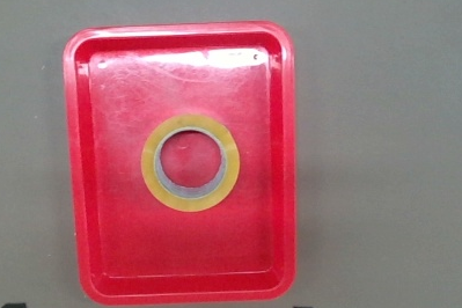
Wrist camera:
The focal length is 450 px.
**Width of the tray please. (in millimeters) Return JSON.**
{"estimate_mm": 266}

**Tell me how far into the scene the tape sits, measured from the camera. (in millimeters) Return JSON.**
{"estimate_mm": 557}

**From this vantage point, how far off is the tray? (in millimeters) Return JSON.**
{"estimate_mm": 562}

